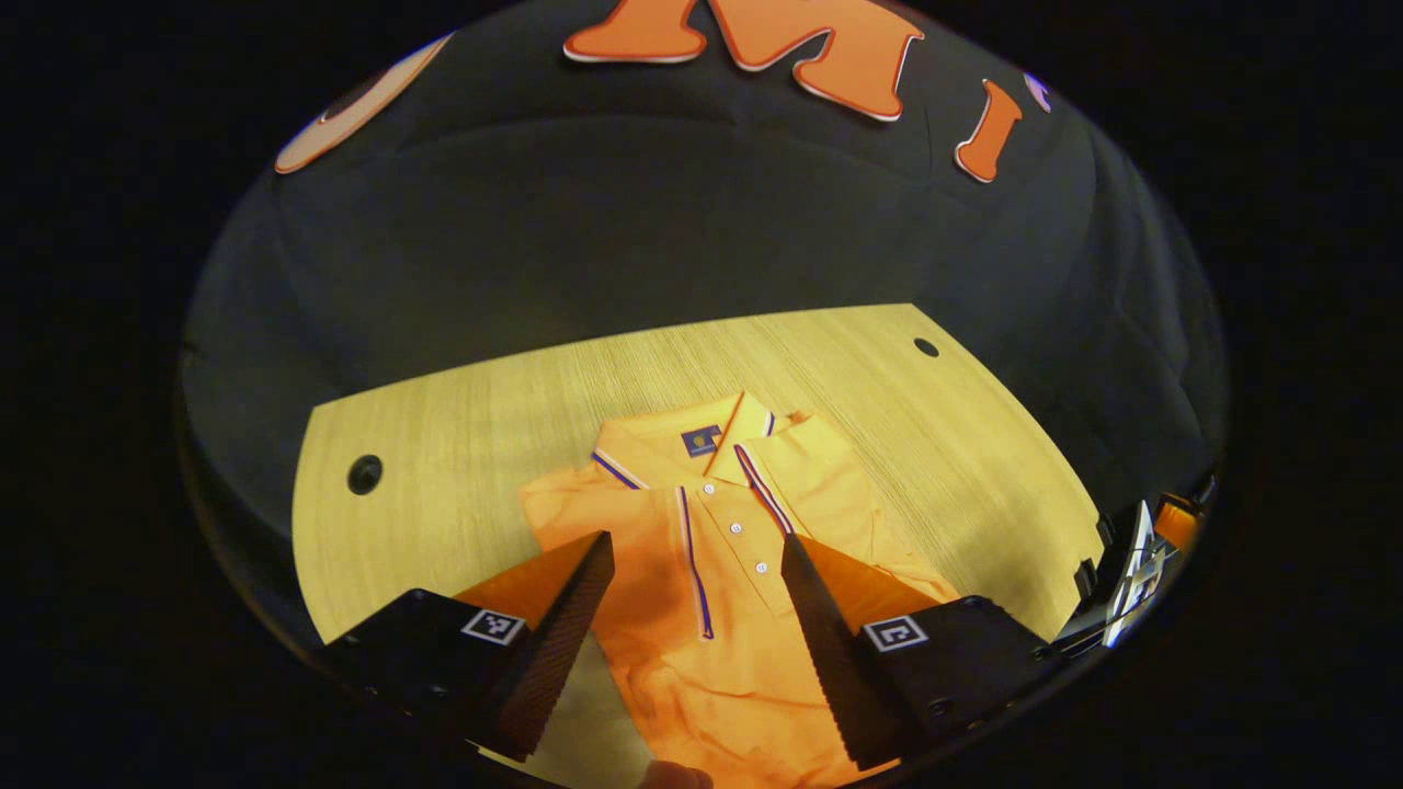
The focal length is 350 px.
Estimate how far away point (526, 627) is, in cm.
6.6
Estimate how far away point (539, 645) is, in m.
0.062
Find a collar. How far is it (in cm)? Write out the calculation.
Pixel: (640, 447)
Edges: (596, 442), (758, 438)
Size in the image = sqrt((758 - 596)^2 + (442 - 438)^2) = 162 px
Physical size ≈ 15.6 cm
Depth = focal length * physical size / size in the image = 350 * 15.6 / 162 = 33.7 cm
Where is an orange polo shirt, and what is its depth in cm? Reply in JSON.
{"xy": [718, 475], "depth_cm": 30.8}
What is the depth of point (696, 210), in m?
0.333
